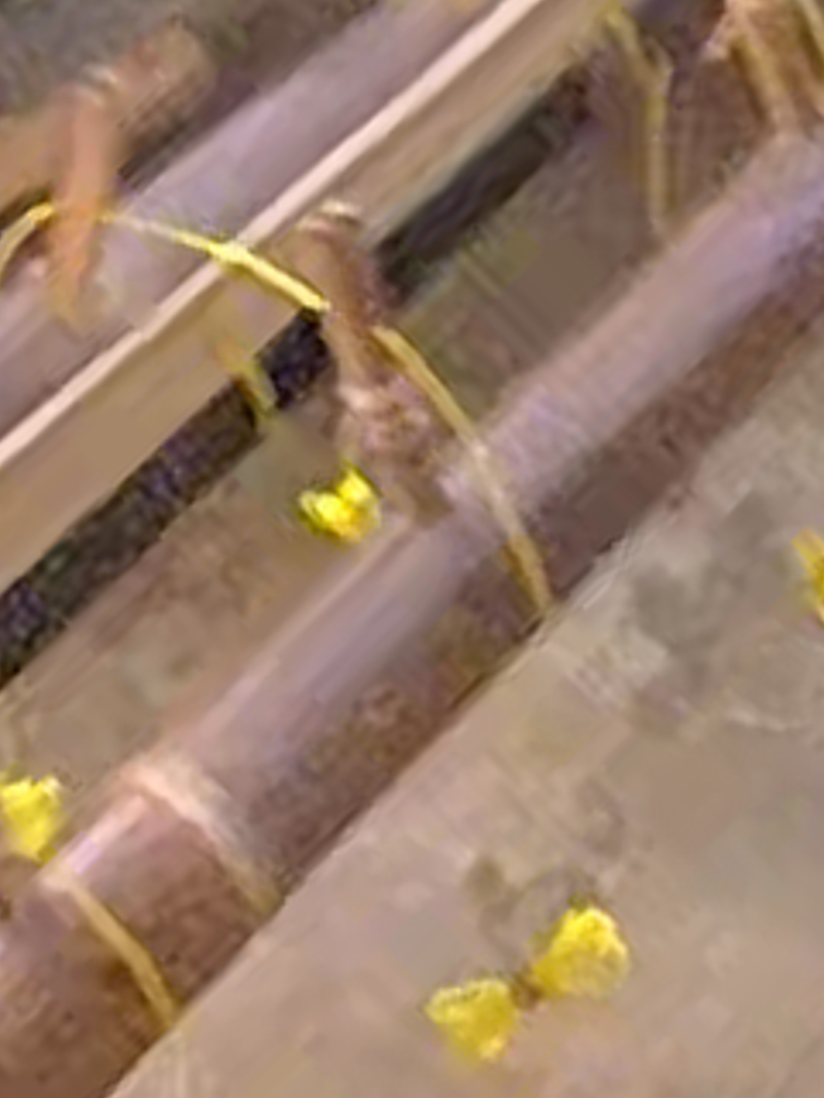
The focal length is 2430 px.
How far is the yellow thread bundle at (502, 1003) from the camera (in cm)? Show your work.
Endpoints: (442, 1038), (620, 927)
Physical size ≈ 6.4 cm
Size in the image = √((620 - 442)² + (1038 - 927)²) = 210 px
Depth = focal length · physical size / size in the image = 2430 · 6.4 / 210 = 74.1 cm
